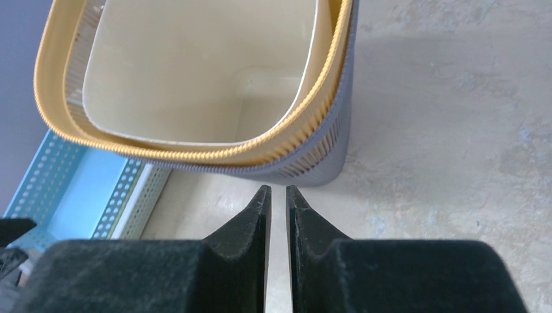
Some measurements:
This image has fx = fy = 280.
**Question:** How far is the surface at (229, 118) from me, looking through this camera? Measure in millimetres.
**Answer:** ~501 mm

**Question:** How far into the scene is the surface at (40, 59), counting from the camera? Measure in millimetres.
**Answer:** ~226 mm

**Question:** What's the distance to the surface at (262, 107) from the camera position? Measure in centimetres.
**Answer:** ~53.8 cm

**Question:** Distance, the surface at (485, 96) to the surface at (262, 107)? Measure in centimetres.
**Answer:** ~37.1 cm

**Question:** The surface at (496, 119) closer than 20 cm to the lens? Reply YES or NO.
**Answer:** NO

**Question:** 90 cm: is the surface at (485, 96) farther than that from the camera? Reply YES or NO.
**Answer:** NO

